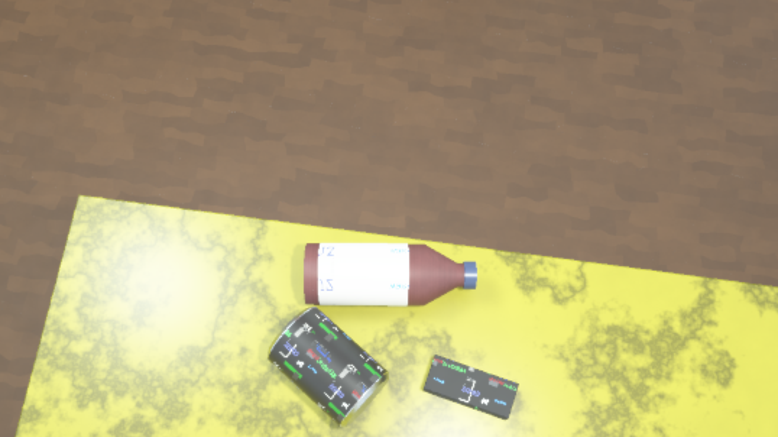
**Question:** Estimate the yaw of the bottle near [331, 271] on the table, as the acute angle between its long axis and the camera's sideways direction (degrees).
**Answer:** 0 deg

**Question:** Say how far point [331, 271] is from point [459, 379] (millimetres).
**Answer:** 175 millimeters

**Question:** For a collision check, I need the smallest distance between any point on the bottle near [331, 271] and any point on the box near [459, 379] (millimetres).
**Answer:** 53 millimeters

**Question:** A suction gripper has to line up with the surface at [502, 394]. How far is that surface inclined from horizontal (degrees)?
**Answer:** 0 deg

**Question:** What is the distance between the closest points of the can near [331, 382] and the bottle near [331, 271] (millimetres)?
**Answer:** 5 millimeters

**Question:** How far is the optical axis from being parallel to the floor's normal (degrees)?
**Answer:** 20 deg

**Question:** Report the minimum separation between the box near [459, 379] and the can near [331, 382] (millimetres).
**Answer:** 38 millimeters

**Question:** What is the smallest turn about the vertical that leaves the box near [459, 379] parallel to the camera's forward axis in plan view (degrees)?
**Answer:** 72 deg

